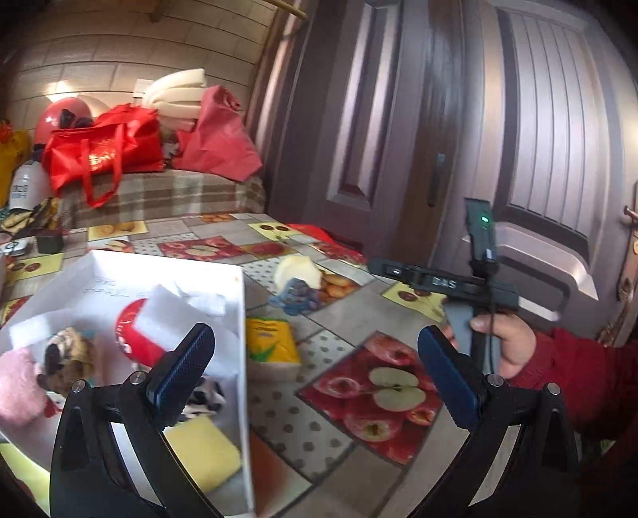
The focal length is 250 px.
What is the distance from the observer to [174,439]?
0.098 metres

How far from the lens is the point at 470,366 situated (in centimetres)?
7.2

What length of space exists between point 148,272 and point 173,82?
69.6 cm

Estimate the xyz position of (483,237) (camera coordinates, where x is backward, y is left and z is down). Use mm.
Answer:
(-196, -161, -22)

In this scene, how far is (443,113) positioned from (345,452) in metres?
0.716

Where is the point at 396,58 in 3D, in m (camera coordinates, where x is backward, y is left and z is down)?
(-0.652, -0.302, -0.760)

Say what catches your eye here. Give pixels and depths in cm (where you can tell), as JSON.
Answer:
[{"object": "black-and-white patterned cloth", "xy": [207, 395], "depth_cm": 14.5}, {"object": "pink plush ball", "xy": [16, 387]}, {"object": "red round plush", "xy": [134, 335], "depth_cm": 15.3}, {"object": "white foam slab", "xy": [168, 315], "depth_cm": 15.8}, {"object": "yellow sponge", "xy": [199, 450], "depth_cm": 9.9}, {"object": "knotted brown-and-cream rope toy", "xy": [66, 355]}]

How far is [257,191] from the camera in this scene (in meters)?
0.843

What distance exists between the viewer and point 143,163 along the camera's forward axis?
1.861 feet

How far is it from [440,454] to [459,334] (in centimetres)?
11.8

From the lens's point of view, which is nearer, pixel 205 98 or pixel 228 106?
pixel 205 98

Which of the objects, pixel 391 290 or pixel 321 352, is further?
pixel 391 290

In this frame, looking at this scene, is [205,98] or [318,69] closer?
[205,98]

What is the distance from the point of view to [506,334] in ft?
0.555

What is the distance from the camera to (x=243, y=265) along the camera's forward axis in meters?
0.430

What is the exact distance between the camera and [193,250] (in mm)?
445

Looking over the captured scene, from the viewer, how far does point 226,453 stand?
105mm

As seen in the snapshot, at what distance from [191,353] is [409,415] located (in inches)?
8.03
